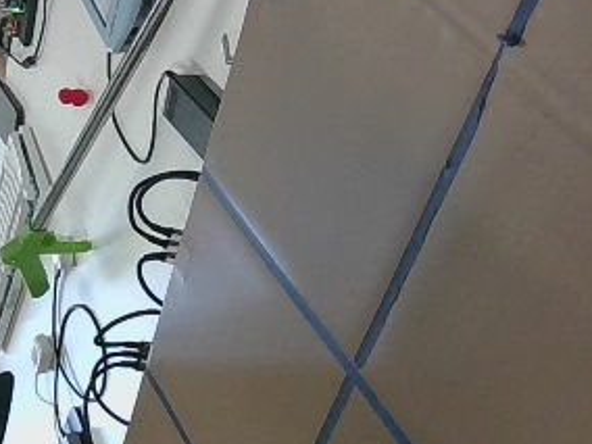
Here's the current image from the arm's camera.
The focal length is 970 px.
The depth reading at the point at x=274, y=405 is 756 mm.
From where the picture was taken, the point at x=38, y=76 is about 1313 mm away.
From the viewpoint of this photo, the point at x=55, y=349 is 1343 mm away.
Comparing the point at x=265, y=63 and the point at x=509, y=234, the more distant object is the point at x=265, y=63.
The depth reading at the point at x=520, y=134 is 529 mm.
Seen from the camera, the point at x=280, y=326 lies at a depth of 736 mm.
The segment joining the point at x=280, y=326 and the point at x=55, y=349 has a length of 698 mm.
